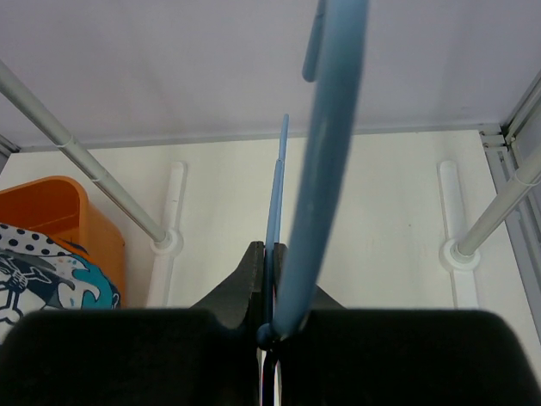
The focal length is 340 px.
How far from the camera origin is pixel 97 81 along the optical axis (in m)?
0.652

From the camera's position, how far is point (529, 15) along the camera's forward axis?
0.493 metres

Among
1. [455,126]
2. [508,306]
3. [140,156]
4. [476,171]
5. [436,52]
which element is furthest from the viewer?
[140,156]

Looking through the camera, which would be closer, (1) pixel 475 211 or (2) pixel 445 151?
(1) pixel 475 211

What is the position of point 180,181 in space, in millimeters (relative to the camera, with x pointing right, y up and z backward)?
(-189, 44, -706)

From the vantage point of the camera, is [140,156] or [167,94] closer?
[167,94]

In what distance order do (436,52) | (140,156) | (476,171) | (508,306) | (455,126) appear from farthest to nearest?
(140,156) > (455,126) > (476,171) > (436,52) > (508,306)

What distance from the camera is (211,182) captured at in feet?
2.331

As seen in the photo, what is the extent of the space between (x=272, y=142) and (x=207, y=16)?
11.23 inches

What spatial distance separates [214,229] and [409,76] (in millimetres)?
457

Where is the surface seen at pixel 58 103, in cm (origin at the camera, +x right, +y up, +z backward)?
(-44.9, 21.1, -71.2)

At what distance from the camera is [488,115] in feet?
2.206

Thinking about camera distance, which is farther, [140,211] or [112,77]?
[112,77]

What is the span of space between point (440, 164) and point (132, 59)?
1.955 feet

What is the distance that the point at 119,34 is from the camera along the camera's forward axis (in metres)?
0.560

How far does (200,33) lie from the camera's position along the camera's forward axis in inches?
21.67

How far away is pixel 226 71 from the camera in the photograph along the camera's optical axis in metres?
0.615

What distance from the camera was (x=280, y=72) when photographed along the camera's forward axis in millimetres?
610

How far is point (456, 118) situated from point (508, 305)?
37.6 cm

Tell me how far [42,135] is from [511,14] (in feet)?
3.213

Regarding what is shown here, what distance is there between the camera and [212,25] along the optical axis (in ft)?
1.756

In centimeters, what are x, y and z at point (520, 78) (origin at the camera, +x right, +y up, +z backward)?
(44.5, 22.1, -59.1)

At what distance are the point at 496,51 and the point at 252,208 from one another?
498mm
